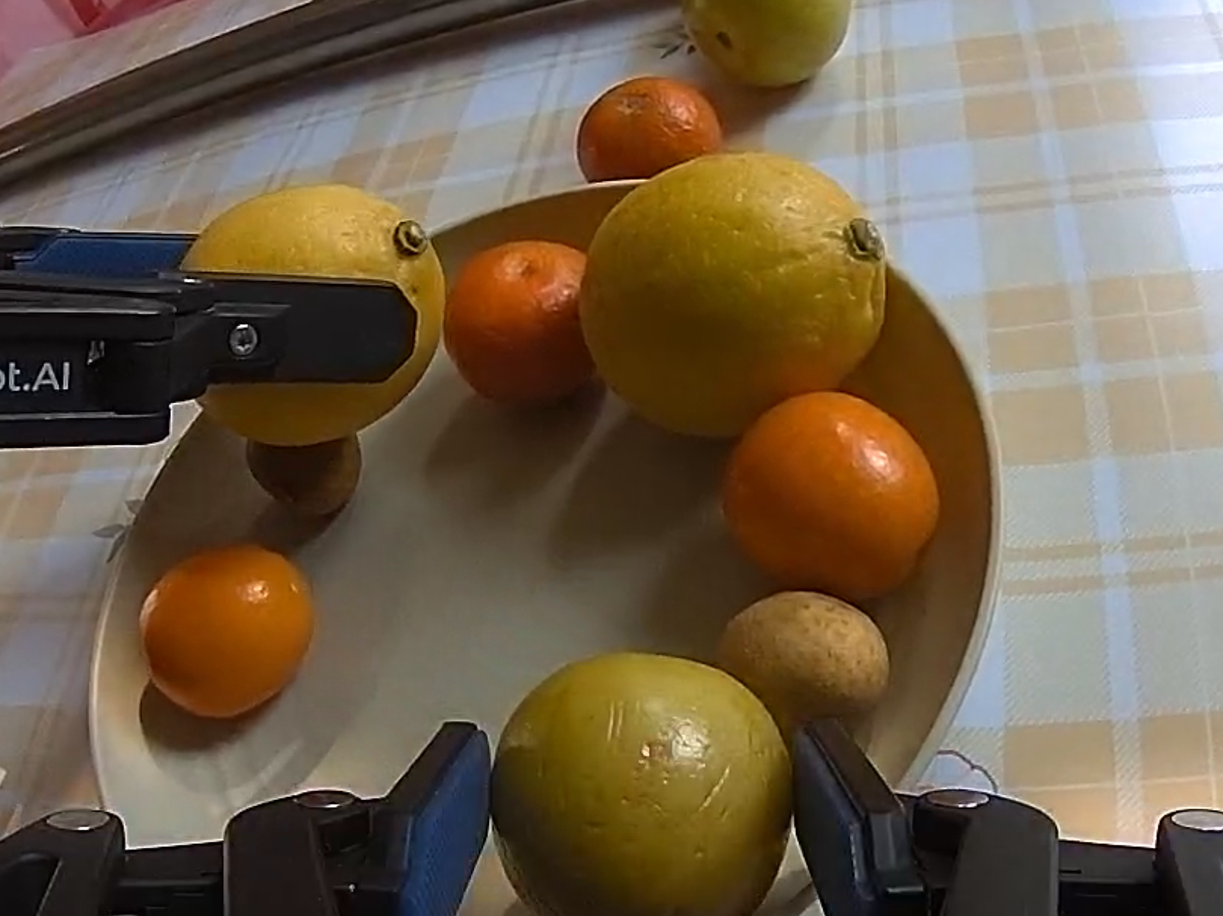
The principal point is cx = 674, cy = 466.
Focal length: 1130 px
Operator: Can you work out the 3D position of the small brown kiwi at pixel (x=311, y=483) relative to the camera? Please use x right, y down, z forward and give the numbers in centimetres.
Robot: (-7.3, -0.2, 24.7)
